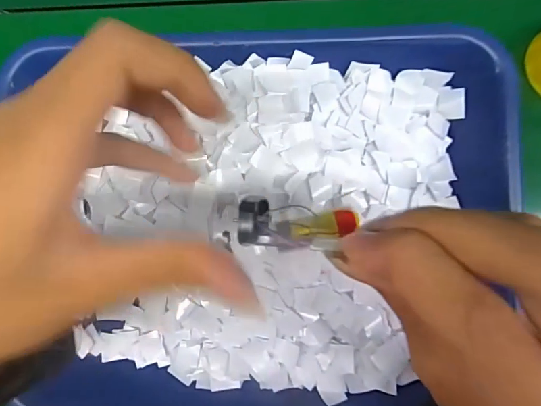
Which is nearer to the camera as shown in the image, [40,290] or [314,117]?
[40,290]

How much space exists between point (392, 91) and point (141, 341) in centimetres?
24.5

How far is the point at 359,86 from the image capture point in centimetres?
26.5

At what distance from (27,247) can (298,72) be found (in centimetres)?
20.4

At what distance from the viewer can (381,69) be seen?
0.271 meters

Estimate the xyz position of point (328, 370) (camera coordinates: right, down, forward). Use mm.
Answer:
(35, 105, 263)

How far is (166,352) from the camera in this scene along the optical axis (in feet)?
0.879

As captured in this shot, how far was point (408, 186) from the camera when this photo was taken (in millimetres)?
270

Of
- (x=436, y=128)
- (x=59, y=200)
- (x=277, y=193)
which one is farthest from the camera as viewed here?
(x=436, y=128)

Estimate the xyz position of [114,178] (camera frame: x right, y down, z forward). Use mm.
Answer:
(-112, -18, 263)

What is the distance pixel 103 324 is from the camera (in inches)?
10.65

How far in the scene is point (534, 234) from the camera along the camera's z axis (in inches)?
4.21

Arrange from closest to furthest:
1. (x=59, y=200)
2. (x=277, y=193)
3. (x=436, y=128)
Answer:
1. (x=59, y=200)
2. (x=277, y=193)
3. (x=436, y=128)

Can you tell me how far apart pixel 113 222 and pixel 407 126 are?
8.43 inches

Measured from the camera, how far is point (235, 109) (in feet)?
0.825

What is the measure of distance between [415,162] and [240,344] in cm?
16.9

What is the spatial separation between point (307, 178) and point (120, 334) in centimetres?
17.0

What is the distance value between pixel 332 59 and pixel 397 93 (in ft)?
0.174

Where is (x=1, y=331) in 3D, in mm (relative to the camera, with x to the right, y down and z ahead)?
(-79, 38, 107)

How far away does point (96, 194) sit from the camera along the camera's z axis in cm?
26.5

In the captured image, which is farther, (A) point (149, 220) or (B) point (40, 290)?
(A) point (149, 220)

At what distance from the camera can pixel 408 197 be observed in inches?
10.61
